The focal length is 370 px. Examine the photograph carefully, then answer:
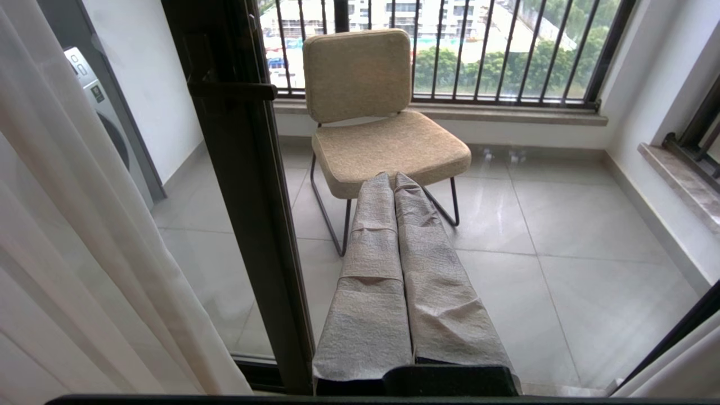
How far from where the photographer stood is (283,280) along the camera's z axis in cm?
72.0

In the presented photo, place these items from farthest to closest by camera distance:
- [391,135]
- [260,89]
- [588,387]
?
[391,135] > [588,387] > [260,89]

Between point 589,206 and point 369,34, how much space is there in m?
1.27

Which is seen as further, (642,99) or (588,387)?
(642,99)

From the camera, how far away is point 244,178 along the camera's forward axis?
0.58m

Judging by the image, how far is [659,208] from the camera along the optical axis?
153.4cm

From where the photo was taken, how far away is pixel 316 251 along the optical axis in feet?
5.15

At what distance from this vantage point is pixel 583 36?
5.645 feet

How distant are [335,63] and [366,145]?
369mm

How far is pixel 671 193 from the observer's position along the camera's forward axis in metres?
1.47

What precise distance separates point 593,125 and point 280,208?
6.041 feet

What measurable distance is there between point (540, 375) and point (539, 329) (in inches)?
6.60

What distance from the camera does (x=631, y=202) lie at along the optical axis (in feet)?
5.62

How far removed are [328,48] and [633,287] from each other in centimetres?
150.4

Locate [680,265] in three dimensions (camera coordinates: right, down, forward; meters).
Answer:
(1.220, 0.201, 1.428)

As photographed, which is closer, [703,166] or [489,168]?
[703,166]

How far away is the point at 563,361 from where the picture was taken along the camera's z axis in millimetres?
1212

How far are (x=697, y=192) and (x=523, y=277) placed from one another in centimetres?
69.1

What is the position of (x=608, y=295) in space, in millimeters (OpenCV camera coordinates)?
(912, 309, 1379)

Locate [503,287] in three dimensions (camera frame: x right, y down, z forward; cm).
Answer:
(53.9, 28.9, 143.3)

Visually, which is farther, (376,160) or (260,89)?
(376,160)

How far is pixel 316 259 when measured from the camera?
154.5 cm

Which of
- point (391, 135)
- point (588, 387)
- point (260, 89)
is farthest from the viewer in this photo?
point (391, 135)
